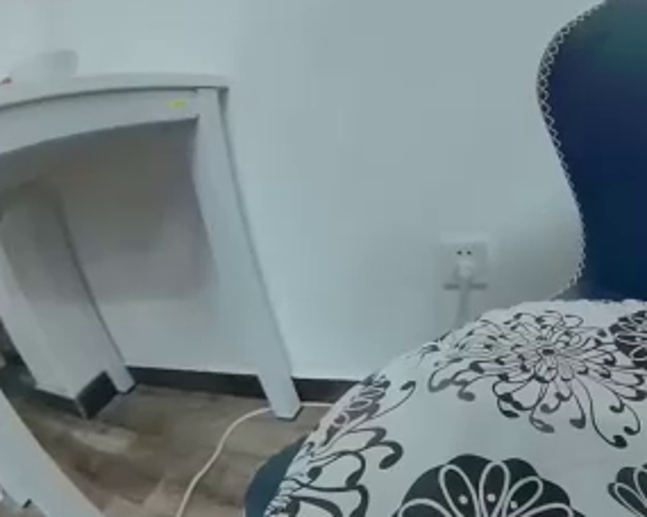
does the point at 498,261 sit further than 800 mm away from the lens
=> no
What's the distance to the point at 414,320 from the camera position? Answer in millimeters. Tell me briefly.
=> Maybe 681 mm.
Is the point at 362,212 set back farther from the camera than the point at 620,107?
=> yes
From where this photo was taken, how far away is the point at 634,73? Answer in millimeters. Tell me briefly.
=> It's about 212 mm away.
Tell me the distance between the point at 498,261 and the point at 634,73. Answer in millimeters. Tell me briefly.
=> Somewhere around 405 mm.
Estimate the real-world distance between the point at 595,82 and the point at 477,94. Answer in millimeters. Tell me briefly.
=> Around 289 mm, point to point.
